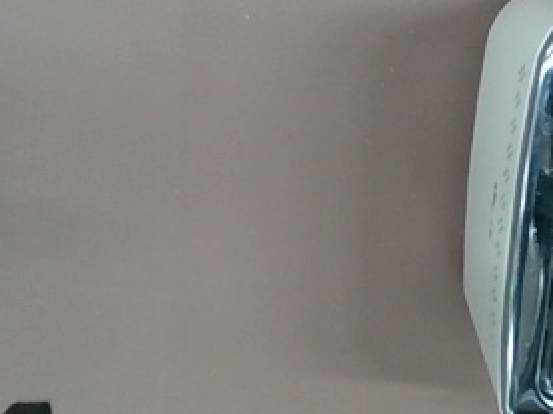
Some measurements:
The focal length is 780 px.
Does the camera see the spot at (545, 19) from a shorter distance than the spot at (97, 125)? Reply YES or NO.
YES

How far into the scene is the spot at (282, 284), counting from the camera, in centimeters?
About 57.9 cm.

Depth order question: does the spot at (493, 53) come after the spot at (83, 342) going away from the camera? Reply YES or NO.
NO

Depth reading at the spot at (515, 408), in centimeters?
It's 39.3 cm away.

